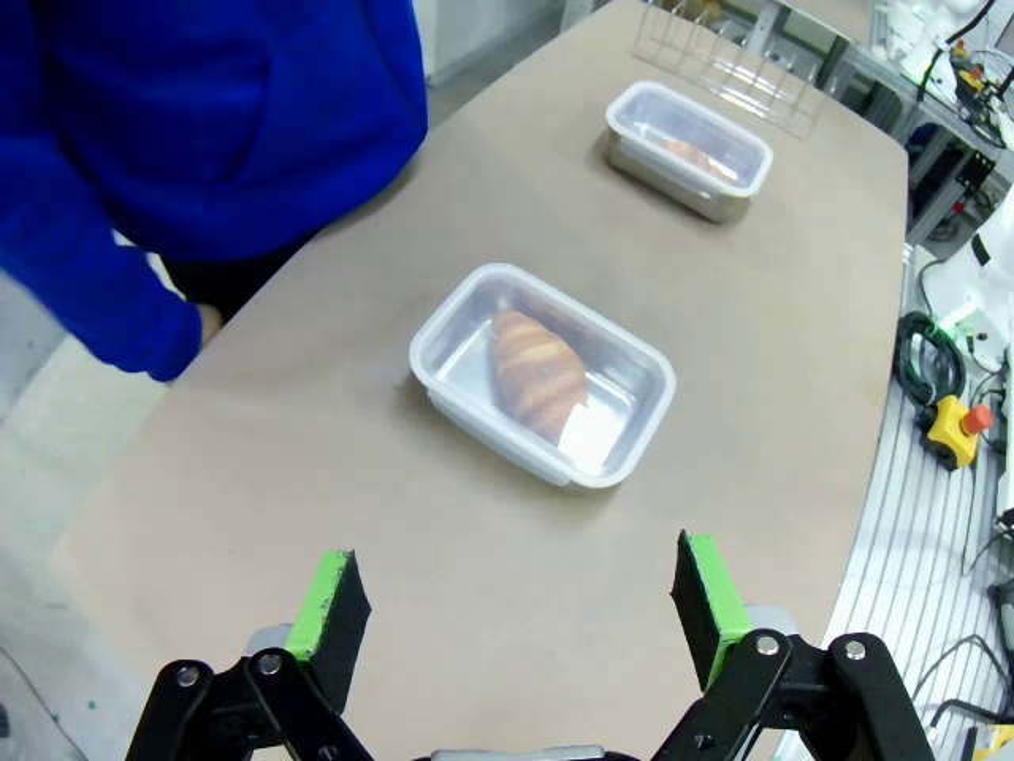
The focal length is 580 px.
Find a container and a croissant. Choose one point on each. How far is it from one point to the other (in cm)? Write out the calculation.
Container: pixel (466, 357), depth ≈ 49.7 cm
Croissant: pixel (541, 373), depth ≈ 45.2 cm
Gap in the image plane ≈ 6.4 cm
Depth gap = 49.7 - 45.2 = 4.5 cm
Total distance = √(gap in the image plane² + depth gap²) = √(6.4² + 4.5²) = 7.8 cm
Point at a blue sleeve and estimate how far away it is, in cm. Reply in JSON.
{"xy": [100, 286], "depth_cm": 37.6}
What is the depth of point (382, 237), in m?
0.549
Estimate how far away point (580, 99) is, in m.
0.695
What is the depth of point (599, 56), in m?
0.755
